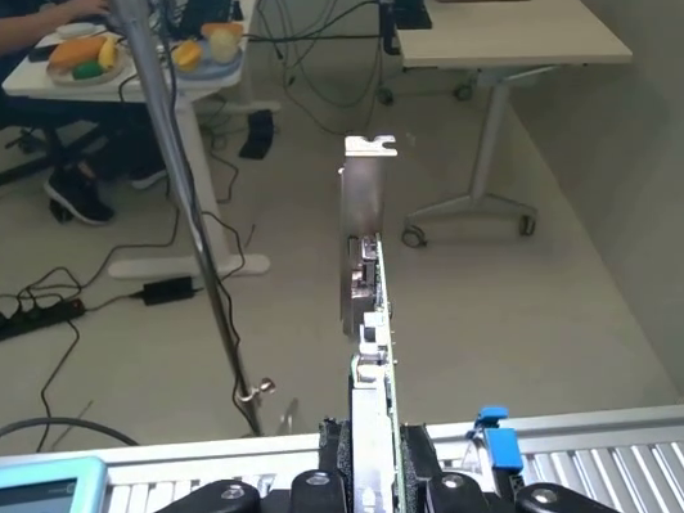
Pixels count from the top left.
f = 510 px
the tablet screen seen at <0, 505> or the seated person seen at <13, 12> farther away	seated person
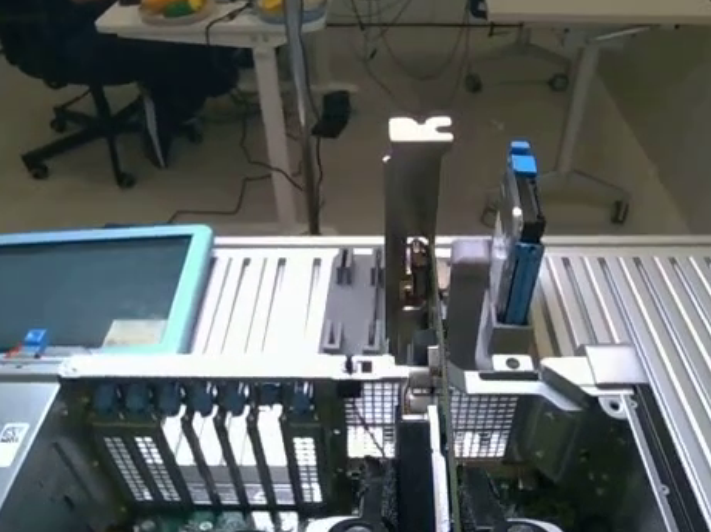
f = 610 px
the spot at pixel <85, 224> or the blue-rimmed tray seen at <37, 286> farther away	spot at pixel <85, 224>
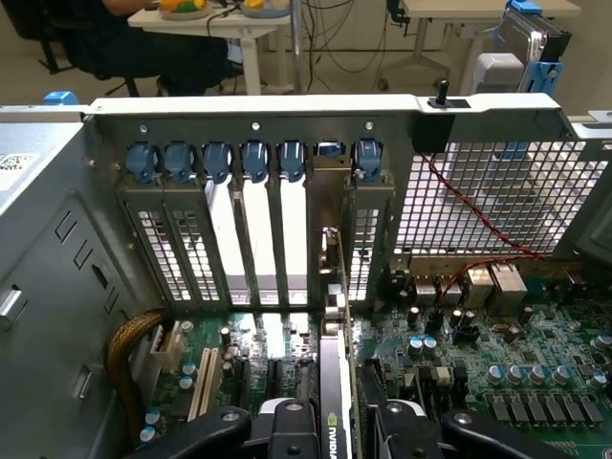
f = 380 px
the spot at pixel <381, 298> or the spot at pixel <160, 81> farther away	spot at pixel <160, 81>
